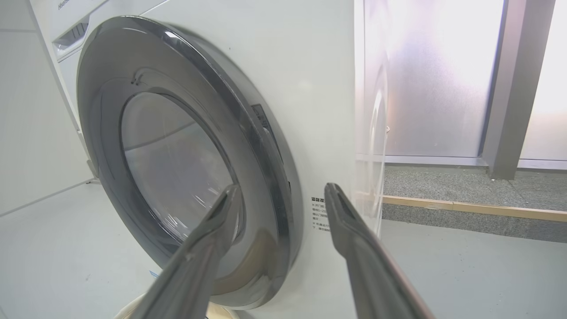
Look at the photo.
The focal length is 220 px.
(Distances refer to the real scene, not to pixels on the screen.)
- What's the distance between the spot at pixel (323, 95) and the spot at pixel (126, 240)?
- Approximately 108.4 cm.
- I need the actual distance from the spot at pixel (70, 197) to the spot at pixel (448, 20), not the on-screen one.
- Approximately 224.1 cm.
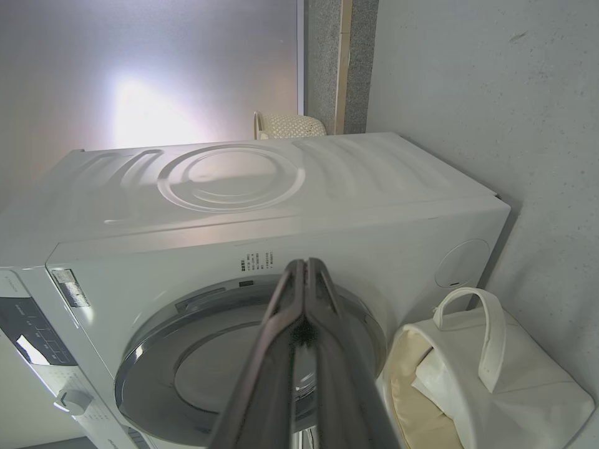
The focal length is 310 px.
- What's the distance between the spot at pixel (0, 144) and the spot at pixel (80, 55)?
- Approximately 42.3 cm.
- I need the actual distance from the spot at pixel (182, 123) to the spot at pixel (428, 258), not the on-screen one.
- Approximately 100.0 cm.
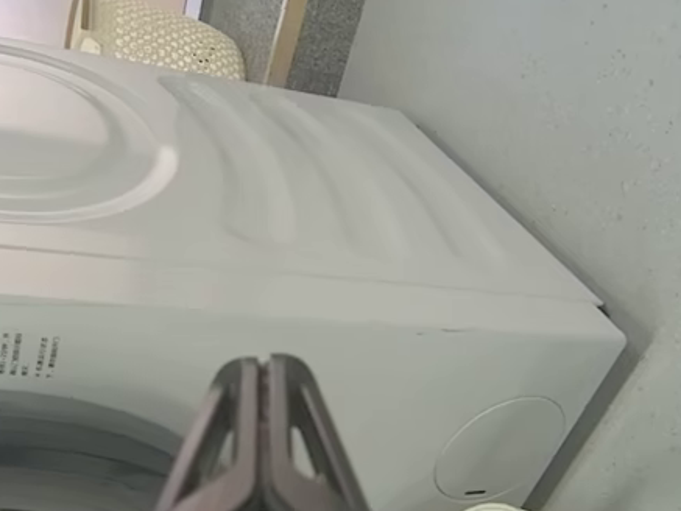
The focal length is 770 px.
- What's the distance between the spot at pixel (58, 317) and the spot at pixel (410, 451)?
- Approximately 26.1 cm.
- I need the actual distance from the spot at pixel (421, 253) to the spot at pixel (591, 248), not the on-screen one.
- Approximately 15.1 cm.
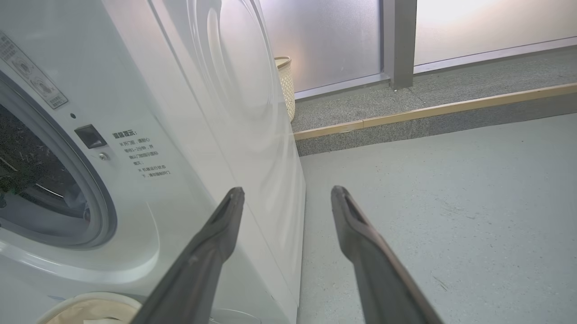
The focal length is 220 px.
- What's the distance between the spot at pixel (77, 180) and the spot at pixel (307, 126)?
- Approximately 68.1 cm.
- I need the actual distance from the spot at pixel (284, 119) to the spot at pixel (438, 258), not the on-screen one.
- Approximately 46.6 cm.
